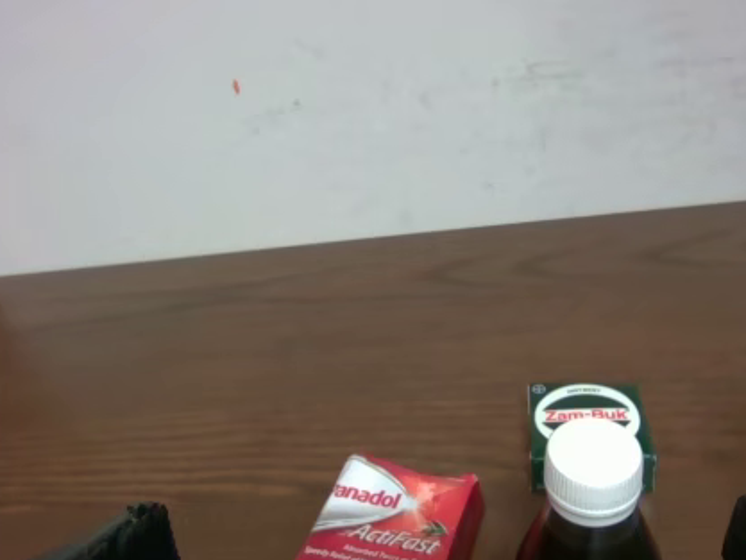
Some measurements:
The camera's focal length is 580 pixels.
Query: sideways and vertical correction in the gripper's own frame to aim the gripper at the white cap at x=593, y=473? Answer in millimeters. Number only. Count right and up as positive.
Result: [48, -45]
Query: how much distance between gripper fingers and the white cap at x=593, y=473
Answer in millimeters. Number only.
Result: 94
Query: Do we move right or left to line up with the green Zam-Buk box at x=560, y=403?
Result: right
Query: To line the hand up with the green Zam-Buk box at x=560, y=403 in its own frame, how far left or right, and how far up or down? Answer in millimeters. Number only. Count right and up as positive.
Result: [71, -112]
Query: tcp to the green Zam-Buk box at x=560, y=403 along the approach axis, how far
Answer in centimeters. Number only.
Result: 20.4
